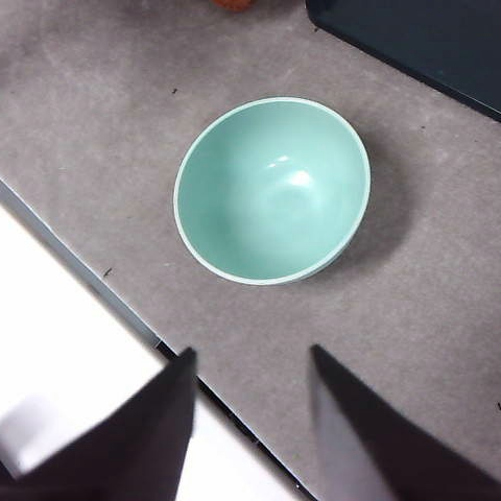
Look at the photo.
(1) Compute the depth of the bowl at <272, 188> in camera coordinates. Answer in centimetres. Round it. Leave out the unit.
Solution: 34
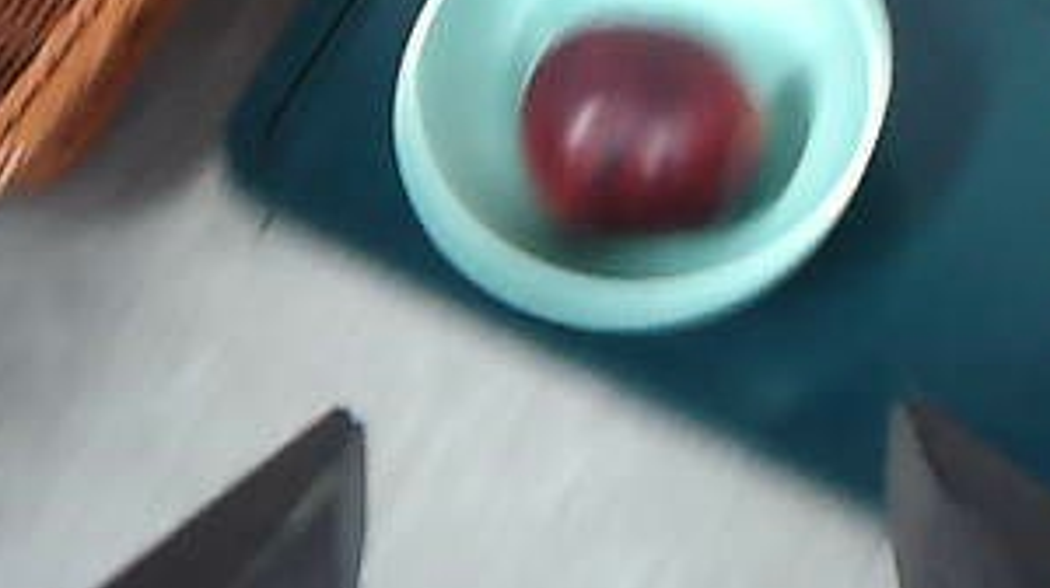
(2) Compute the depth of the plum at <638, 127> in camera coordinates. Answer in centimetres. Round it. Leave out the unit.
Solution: 38
